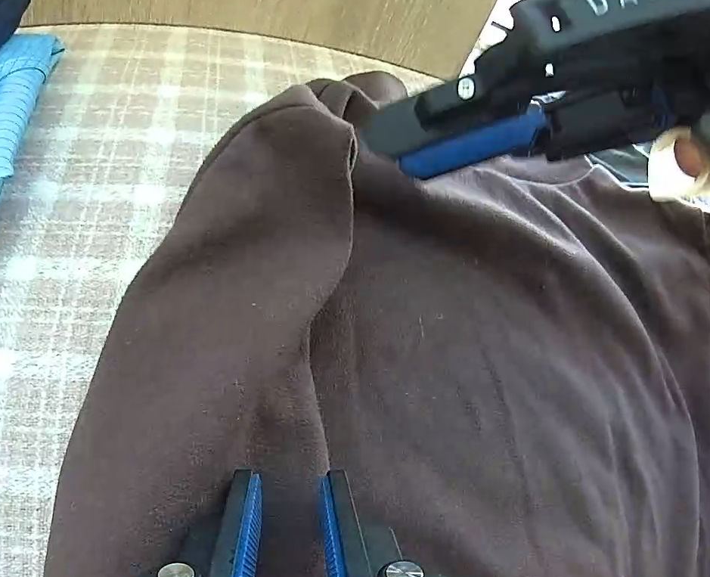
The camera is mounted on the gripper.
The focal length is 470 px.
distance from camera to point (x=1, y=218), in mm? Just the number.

143

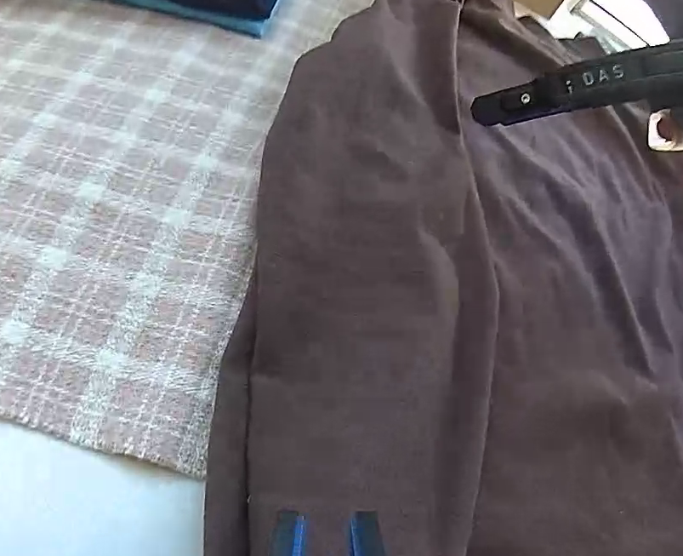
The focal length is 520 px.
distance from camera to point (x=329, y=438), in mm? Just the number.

192

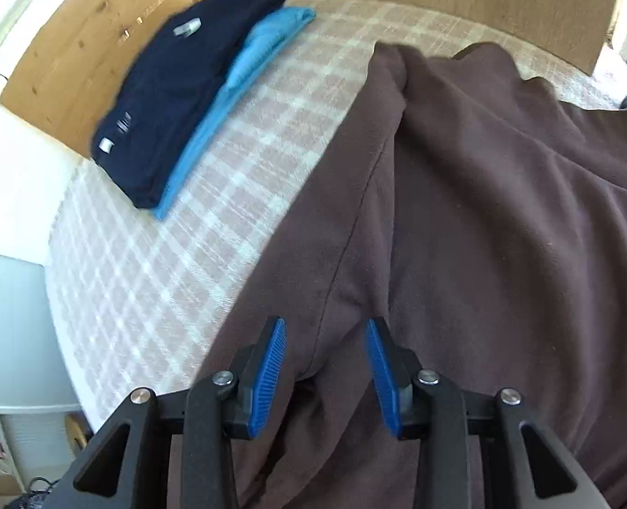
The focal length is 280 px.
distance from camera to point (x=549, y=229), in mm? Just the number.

128

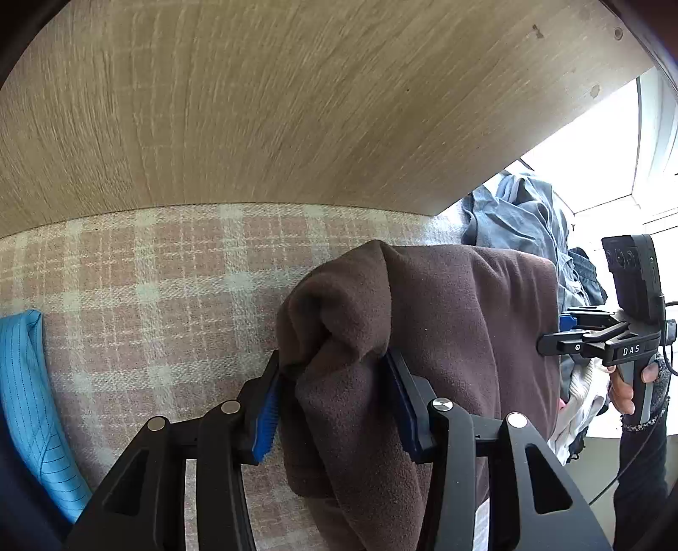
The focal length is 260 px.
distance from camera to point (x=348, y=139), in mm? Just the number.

94

